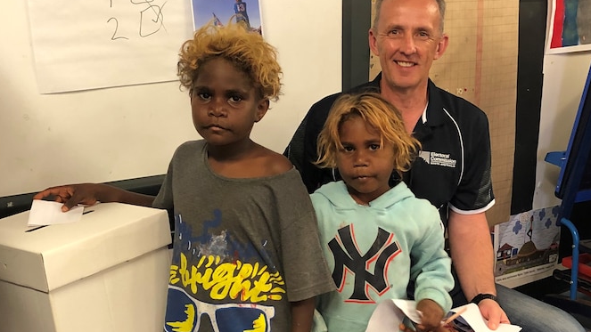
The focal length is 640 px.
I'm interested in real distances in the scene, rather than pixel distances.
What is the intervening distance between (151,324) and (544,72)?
1883 millimetres

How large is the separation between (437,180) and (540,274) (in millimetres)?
1451

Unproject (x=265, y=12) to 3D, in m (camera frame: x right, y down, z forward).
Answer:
(-0.08, -0.42, 1.75)

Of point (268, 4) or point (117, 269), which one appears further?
point (268, 4)

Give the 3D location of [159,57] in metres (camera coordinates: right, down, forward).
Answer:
(-0.34, -0.27, 1.60)

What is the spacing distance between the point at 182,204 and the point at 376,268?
0.41 metres

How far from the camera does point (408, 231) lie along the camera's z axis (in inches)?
50.3

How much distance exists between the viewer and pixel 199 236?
1237 millimetres

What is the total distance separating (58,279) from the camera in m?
1.07

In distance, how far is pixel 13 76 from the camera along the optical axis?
1.41 m

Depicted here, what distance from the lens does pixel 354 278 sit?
1280mm

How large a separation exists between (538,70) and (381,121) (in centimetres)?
147

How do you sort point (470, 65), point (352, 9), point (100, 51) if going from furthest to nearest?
point (470, 65), point (352, 9), point (100, 51)

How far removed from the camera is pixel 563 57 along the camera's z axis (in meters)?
2.52

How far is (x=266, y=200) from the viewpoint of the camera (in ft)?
3.95

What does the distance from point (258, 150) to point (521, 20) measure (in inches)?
59.4

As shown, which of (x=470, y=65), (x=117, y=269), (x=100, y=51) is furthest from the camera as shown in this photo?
(x=470, y=65)

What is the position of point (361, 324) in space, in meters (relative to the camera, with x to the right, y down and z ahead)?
(0.13, 0.32, 1.27)

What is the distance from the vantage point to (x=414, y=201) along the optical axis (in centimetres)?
131

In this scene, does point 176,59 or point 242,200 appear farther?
point 176,59

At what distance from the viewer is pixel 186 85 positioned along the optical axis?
1300 mm

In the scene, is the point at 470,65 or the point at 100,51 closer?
the point at 100,51

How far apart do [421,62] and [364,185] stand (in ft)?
1.41
